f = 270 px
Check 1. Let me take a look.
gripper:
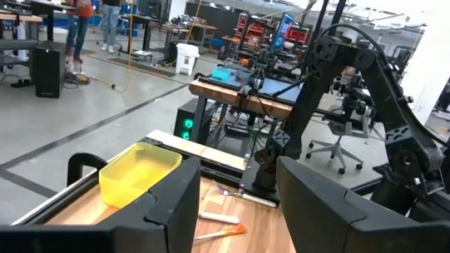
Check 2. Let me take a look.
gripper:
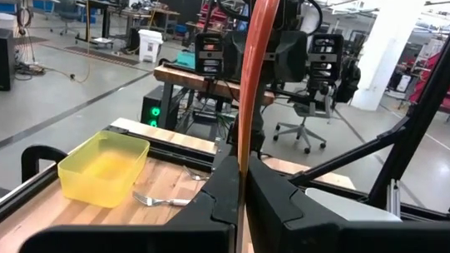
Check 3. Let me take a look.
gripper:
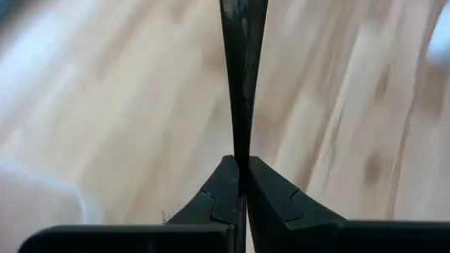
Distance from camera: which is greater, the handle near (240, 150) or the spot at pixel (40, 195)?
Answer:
The spot at pixel (40, 195)
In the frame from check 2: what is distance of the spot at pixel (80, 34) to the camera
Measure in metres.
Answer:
5.53 metres
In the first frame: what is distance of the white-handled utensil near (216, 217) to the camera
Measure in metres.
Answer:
0.59 metres
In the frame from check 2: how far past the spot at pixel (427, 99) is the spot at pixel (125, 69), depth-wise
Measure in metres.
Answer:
4.19 metres
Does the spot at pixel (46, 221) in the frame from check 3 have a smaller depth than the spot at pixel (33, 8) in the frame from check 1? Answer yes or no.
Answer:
Yes
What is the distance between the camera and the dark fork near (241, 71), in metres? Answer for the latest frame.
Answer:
0.08 metres
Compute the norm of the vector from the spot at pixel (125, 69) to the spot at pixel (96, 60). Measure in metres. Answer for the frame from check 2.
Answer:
0.63 metres
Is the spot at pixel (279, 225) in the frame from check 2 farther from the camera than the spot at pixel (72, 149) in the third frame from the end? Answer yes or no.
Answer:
No
